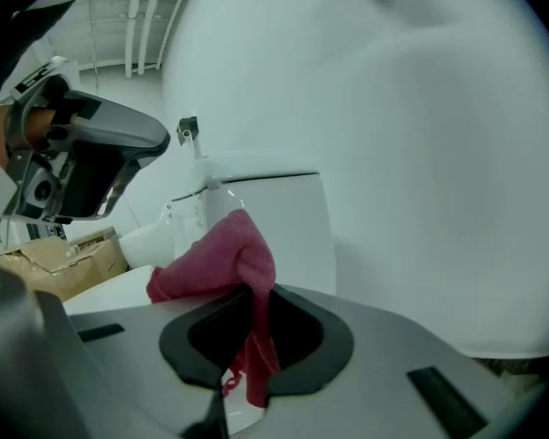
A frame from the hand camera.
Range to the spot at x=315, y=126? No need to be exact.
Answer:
13 inches
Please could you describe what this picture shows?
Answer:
A gripper with black fingertips holds a pinkish-red cloth in front of a white toilet-like fixture and a white wall, with a brown box and another robotic-looking device at the left.
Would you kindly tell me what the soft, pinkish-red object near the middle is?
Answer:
It appears to be a piece of cloth, such as a small towel.
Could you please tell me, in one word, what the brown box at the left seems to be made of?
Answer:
Cardboard
